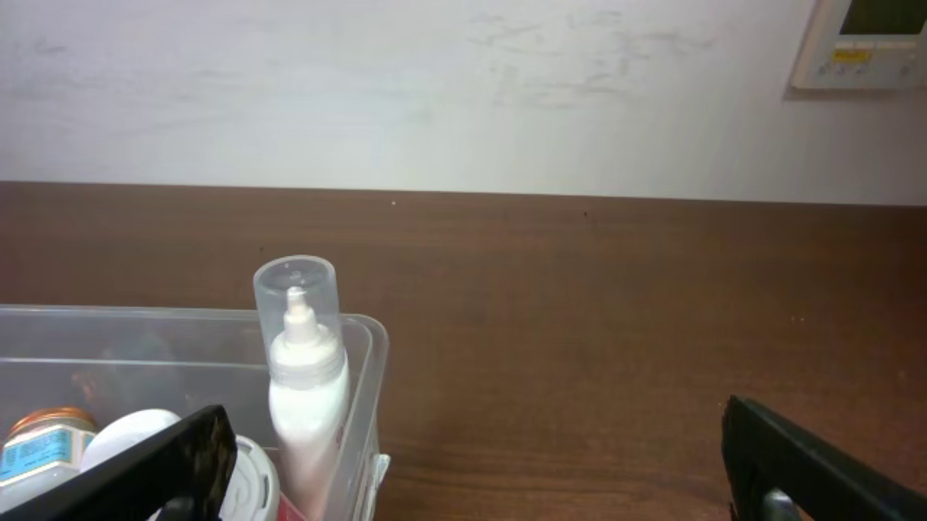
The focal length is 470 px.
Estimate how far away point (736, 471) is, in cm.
8.3
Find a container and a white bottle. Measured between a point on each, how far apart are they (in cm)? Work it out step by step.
Container: at (113, 361), depth ≈ 25.2 cm
White bottle: at (310, 390), depth ≈ 18.5 cm
Difference across the image ≈ 12.9 cm
Depth difference = 25.2 − 18.5 = 6.7 cm
Straight-line distance = √(difference across the image² + depth difference²) = √(12.9² + 6.7²) = 14.5 cm
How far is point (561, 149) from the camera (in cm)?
59.5
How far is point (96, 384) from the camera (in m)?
0.262
